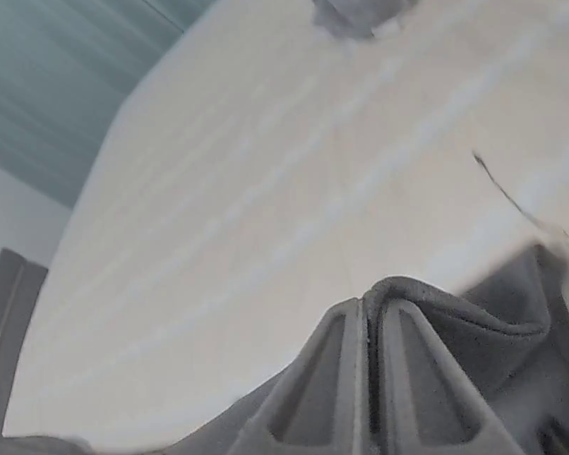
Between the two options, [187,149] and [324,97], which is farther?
[187,149]

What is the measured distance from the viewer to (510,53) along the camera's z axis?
6.81 inches

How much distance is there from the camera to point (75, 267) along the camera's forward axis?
29.78 inches

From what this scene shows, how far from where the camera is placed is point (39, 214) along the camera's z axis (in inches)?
90.88

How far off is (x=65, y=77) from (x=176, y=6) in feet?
2.413

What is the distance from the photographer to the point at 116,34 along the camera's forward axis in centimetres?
149.1

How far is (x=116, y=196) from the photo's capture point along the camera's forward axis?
730 millimetres

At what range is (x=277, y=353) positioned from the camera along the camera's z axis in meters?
0.236

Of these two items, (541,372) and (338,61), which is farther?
(338,61)

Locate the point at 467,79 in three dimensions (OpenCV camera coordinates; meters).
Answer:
(0.112, -0.087, 0.193)

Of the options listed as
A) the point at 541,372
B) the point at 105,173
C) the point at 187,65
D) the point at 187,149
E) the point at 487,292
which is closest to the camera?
the point at 541,372

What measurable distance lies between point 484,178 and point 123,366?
39.8cm

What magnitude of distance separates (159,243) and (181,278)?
0.099 metres

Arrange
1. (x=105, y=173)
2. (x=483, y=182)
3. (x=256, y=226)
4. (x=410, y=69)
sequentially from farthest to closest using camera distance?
1. (x=105, y=173)
2. (x=256, y=226)
3. (x=410, y=69)
4. (x=483, y=182)

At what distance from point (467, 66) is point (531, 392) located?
0.607 feet

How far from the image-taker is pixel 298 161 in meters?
0.298

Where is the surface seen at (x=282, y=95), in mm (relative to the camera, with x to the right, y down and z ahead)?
(-5, -135, 369)

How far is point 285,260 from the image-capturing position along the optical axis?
264 mm

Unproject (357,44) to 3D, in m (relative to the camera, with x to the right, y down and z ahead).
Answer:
(0.064, -0.166, 0.302)

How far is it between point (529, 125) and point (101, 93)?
6.627 feet

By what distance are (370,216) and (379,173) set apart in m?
0.029

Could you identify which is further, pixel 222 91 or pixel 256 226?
pixel 222 91

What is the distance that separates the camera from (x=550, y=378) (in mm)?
112
